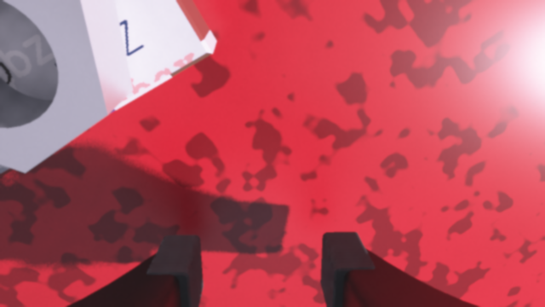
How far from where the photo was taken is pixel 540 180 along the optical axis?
12.3 cm

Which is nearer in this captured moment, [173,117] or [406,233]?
[173,117]

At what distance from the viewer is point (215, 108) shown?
10.2 centimetres

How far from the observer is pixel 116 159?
0.10 meters

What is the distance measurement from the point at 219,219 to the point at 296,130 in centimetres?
3.8

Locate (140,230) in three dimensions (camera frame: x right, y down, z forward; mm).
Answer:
(-42, 24, 115)

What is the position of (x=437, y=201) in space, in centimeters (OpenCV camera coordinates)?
(5.5, 1.6, 12.2)

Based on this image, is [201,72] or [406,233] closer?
[201,72]

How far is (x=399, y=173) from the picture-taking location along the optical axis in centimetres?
11.6

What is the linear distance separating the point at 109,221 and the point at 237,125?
0.05 metres

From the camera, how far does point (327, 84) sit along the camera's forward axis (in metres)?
0.10

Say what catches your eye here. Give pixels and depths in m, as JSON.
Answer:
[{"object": "nut", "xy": [81, 79], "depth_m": 0.058}]

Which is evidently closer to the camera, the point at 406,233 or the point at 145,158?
the point at 145,158

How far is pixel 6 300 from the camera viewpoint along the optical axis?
0.398 ft

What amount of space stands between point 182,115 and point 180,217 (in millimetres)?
34

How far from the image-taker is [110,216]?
112 mm

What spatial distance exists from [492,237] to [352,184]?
0.06 meters

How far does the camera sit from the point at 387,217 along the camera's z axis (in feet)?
0.40
